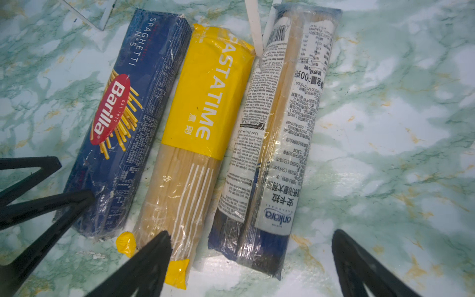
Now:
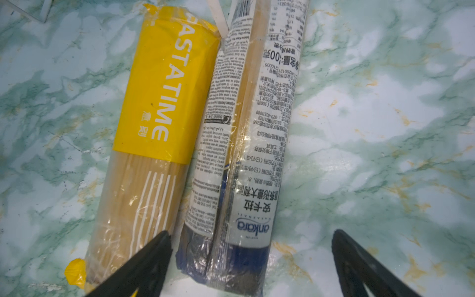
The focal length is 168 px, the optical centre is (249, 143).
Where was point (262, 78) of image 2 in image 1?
[293, 94]
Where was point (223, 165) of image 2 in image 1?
[256, 163]
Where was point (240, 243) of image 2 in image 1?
[267, 229]
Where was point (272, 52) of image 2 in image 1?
[302, 73]
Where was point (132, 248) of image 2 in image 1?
[175, 225]
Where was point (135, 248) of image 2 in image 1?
[178, 226]
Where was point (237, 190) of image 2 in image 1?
[266, 185]
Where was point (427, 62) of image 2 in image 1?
[436, 89]
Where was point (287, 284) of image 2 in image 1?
[302, 271]
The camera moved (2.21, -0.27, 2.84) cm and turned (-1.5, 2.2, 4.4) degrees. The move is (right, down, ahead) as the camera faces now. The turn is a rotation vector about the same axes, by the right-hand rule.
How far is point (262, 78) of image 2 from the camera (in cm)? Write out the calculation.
Same point in image 1: (293, 94)
Lens distortion: small
Without the rotation = (293, 94) rotated by (1.5, -2.2, -4.4) degrees = (282, 87)
Shift in x = 282 − 262 = 20 px
Pixels from centre = 282 − 249 = 33 px
Depth = (focal length × move right − pixels from centre × move ahead) ÷ shift = (168 × 2.21 − 33 × 2.84) ÷ 20 = (371.28 − 93.72) ÷ 20 = 277.56 ÷ 20 = 13.9 cm
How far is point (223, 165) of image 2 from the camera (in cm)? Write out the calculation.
Same point in image 1: (256, 163)
Lens distortion: small
Without the rotation = (256, 163) rotated by (1.5, -2.2, -4.4) degrees = (251, 158)
Shift in x = 251 − 223 = 28 px
Pixels from centre = 251 − 249 = 2 px
Depth = (focal length × move right − pixels from centre × move ahead) ÷ shift = (168 × 2.21 − 2 × 2.84) ÷ 28 = (371.28 − 5.68) ÷ 28 = 365.6 ÷ 28 = 13.1 cm
